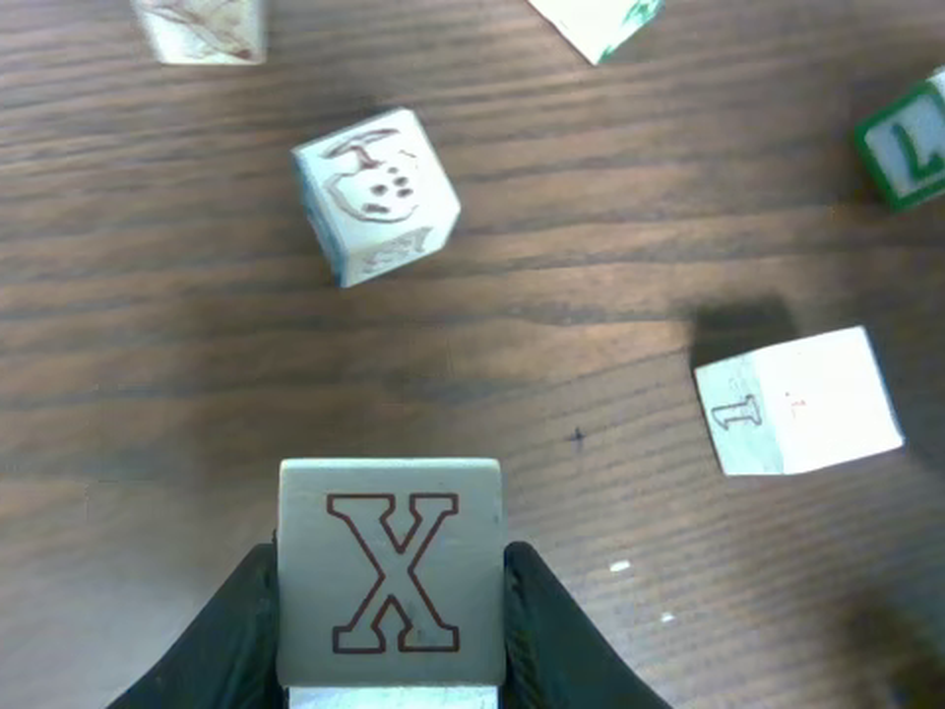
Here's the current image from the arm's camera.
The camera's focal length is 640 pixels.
Q1. In the camera image, which way does the gripper travel when it goes straight from the whitish block @ (388, 522) over to the face block @ (199, 30): right or left?
A1. left

Q2. If paper is unrolled rightward across the image from beyond both, which of the face block @ (199, 30) or the whitish block @ (388, 522) vanishes under it first?
A2. the face block

Q3. Suppose a sound pulse were emitted from the camera. Which would it hit sooner, the whitish block @ (388, 522) or the face block @ (199, 30)?
A3. the whitish block

